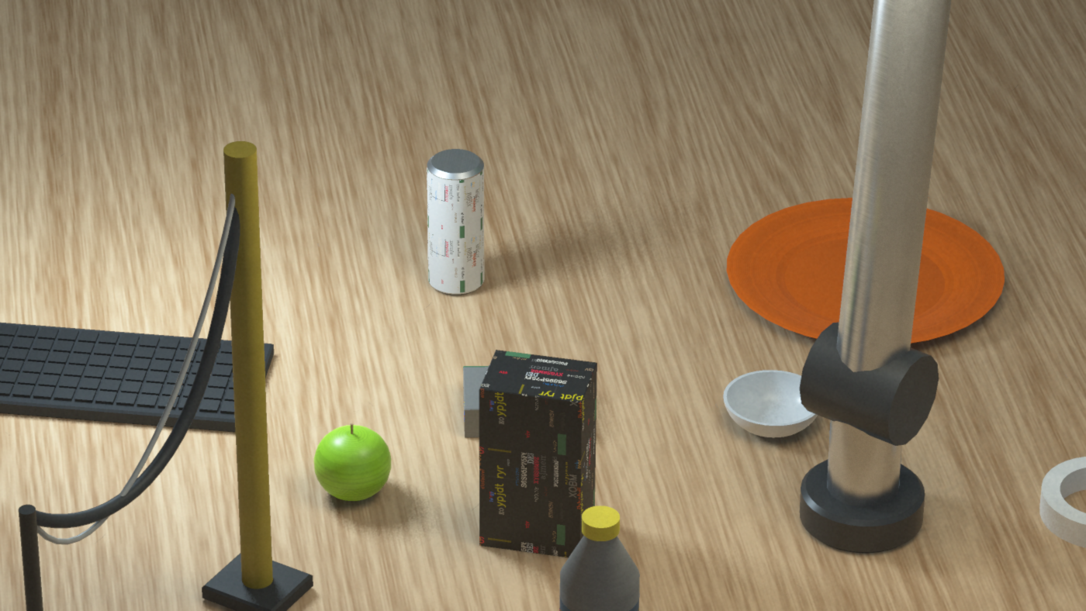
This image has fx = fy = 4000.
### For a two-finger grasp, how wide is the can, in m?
0.05 m

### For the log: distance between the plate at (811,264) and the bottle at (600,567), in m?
0.74 m

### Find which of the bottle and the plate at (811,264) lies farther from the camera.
The plate

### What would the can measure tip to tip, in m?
0.14 m

